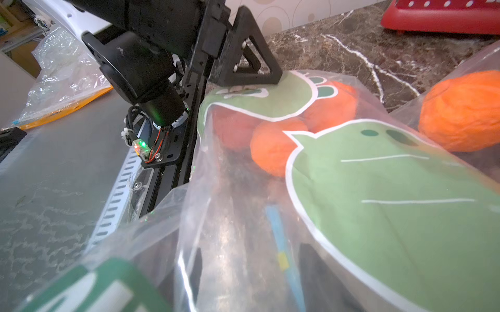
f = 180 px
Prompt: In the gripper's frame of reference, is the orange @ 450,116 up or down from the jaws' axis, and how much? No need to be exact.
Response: Up: 5 centimeters.

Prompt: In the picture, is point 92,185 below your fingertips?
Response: No.

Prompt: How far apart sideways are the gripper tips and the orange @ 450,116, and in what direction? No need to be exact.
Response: Right: 18 centimeters.

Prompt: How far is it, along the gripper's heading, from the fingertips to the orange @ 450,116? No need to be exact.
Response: 10 centimeters.

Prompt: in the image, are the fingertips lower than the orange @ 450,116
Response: Yes.

